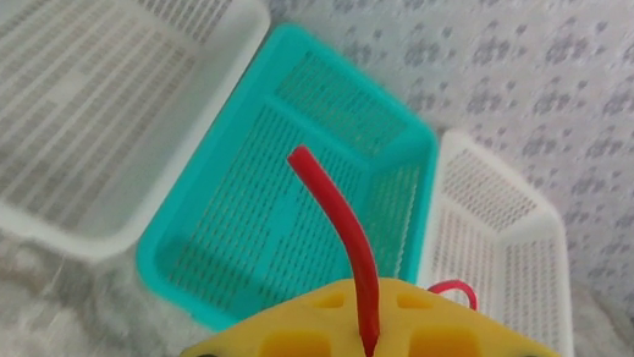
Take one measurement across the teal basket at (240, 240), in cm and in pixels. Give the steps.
Real size ≈ 26.0 cm
Edge pixels: (200, 143), (414, 280)
Size in the image = √((414 - 200)² + (280 - 143)²) = 254 px
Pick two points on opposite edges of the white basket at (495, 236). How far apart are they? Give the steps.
Real size ≈ 18.9 cm
Edge pixels: (480, 303), (537, 193)
Size in the image = √((537 - 480)² + (303 - 193)²) = 124 px
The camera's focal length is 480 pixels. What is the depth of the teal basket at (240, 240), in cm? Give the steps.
Distance = focal length × real size / size in the image = 480 × 26.0 / 254 = 49.1 cm
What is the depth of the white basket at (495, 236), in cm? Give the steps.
Distance = focal length × real size / size in the image = 480 × 18.9 / 124 = 73.2 cm
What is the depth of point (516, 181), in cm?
73.1
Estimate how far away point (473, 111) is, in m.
0.67
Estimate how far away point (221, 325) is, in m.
0.37
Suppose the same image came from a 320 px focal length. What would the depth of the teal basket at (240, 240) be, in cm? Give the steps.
Distance = focal length × real size / size in the image = 320 × 26.0 / 254 = 32.8 cm
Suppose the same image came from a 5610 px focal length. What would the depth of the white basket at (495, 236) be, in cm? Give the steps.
Distance = focal length × real size / size in the image = 5610 × 18.9 / 124 = 855.1 cm
